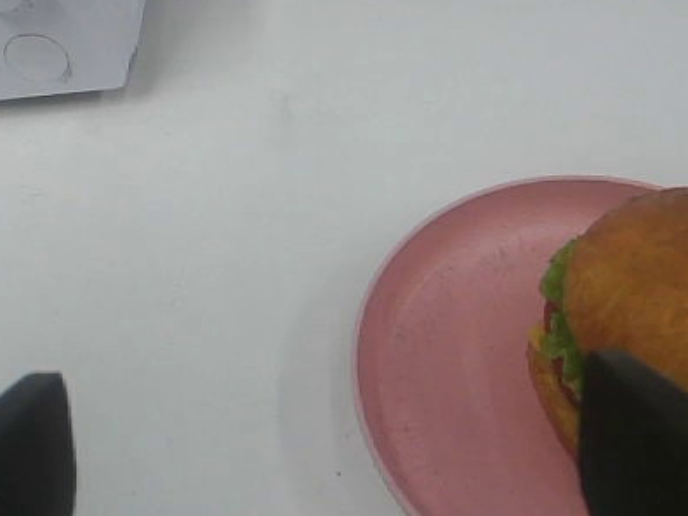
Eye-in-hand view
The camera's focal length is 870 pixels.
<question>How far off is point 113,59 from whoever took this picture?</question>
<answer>Around 50.8 cm.</answer>
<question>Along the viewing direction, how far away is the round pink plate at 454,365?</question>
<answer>Around 40.8 cm.</answer>
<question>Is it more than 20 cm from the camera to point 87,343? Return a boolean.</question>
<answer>True</answer>
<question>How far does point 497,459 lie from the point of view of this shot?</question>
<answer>Around 38.0 cm.</answer>
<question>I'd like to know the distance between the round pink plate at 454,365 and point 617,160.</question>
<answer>Around 16.4 cm.</answer>
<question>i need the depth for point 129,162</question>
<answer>Around 51.0 cm.</answer>
